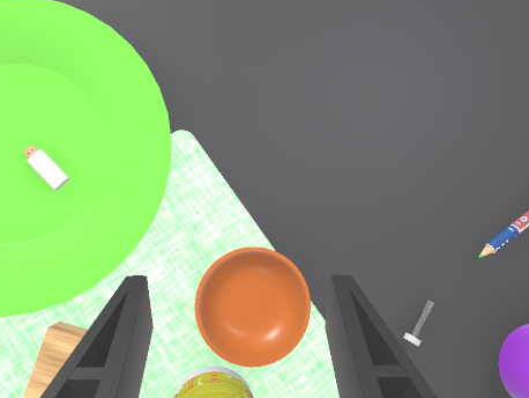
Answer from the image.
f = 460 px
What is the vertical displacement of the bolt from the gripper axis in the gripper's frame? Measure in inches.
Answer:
Down 8 inches
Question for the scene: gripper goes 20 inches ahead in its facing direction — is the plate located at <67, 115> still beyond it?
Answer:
No
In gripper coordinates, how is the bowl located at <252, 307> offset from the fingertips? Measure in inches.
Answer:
Right 0 inches; down 7 inches; forward 7 inches
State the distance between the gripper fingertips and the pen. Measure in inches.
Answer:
13 inches
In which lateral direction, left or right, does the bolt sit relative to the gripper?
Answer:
Right
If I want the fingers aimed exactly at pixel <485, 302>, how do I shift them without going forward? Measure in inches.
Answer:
Right 7 inches; down 7 inches
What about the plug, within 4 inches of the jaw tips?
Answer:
No
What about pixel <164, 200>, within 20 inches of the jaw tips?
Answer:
Yes
